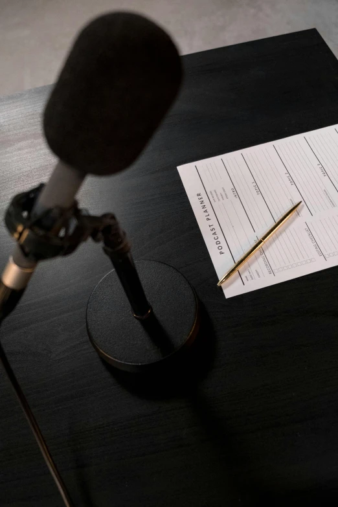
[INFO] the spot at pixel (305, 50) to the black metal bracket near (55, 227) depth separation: 43.9 centimeters
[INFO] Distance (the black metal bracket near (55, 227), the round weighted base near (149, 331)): 21.9 centimeters
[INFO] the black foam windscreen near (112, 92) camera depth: 50.6 centimeters
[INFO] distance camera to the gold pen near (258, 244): 79.3 centimeters
